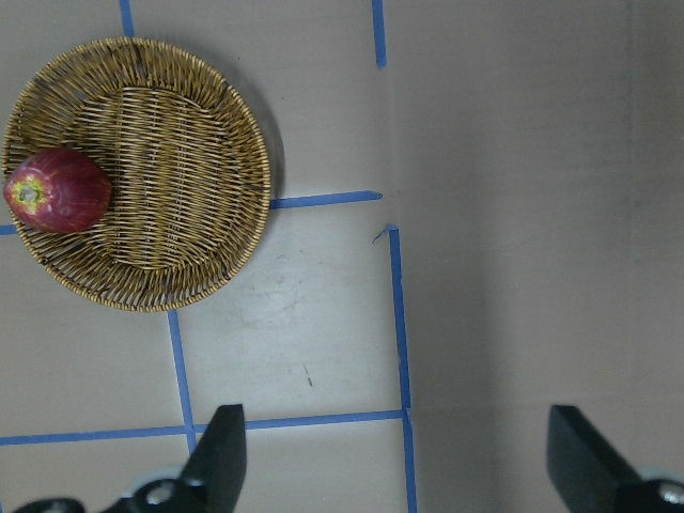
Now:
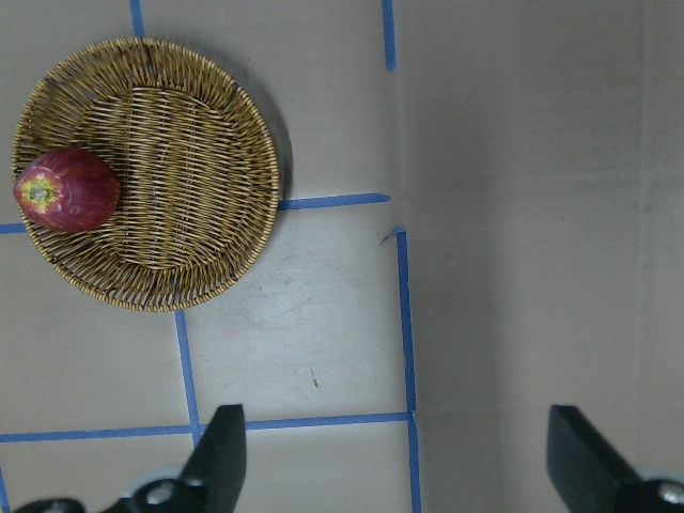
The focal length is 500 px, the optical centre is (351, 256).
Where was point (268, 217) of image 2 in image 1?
[260, 216]
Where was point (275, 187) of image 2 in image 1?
[267, 186]
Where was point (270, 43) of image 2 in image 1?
[261, 41]
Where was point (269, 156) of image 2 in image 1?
[261, 155]
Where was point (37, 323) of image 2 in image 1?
[29, 325]
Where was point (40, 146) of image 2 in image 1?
[30, 147]
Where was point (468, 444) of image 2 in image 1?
[463, 441]
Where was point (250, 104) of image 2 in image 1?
[241, 102]
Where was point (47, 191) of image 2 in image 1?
[37, 192]
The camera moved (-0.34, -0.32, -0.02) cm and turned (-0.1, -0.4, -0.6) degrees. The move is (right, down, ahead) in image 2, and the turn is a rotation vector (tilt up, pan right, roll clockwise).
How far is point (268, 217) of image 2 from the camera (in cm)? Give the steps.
Same point in image 1: (260, 216)
Lens distortion: small
Corrected for the turn = (260, 216) rotated by (0.1, 0.4, 0.6) degrees = (264, 214)
Disparity in x = 264 − 268 = -4 px, too small to triangulate
Estimated depth ≈ 47.3 cm
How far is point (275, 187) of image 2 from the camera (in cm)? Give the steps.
Same point in image 1: (267, 186)
Lens distortion: small
Corrected for the turn = (267, 186) rotated by (0.1, 0.4, 0.6) degrees = (271, 184)
Disparity in x = 271 − 275 = -4 px, too small to triangulate
Estimated depth ≈ 46.7 cm
